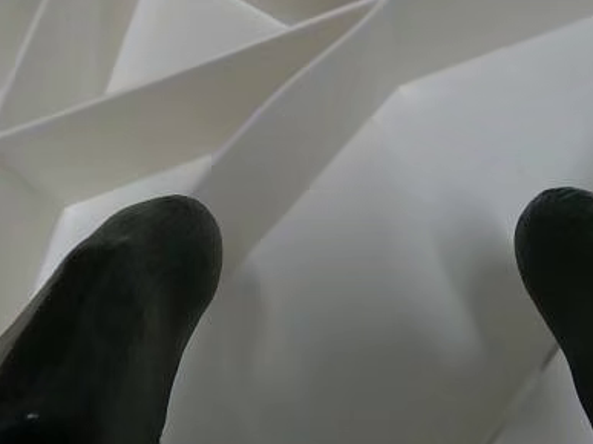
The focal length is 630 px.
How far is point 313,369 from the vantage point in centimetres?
13.0

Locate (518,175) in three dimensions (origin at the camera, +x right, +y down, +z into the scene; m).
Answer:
(0.049, -0.010, 0.137)

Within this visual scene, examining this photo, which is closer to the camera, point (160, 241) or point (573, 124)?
point (160, 241)

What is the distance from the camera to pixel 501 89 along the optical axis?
0.148 meters

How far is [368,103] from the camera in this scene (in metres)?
0.148

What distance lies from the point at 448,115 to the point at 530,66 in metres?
0.024

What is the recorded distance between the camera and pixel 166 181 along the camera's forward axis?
15.4cm

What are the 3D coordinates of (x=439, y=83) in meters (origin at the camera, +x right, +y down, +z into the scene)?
(0.035, -0.034, 0.152)

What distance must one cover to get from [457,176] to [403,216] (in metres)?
0.015

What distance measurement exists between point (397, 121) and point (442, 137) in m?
0.012

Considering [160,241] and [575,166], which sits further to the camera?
[575,166]

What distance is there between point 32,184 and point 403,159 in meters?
0.088

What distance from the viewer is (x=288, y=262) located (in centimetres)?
14.2

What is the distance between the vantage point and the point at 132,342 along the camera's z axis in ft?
0.231

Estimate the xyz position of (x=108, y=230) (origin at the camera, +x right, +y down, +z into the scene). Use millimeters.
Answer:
(-24, 1, 81)

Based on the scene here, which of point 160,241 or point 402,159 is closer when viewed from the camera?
point 160,241

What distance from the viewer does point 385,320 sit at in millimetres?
131

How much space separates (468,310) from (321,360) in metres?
0.032

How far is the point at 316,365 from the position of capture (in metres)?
0.130

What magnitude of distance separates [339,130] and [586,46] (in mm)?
64

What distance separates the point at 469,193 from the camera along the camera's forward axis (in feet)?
0.455
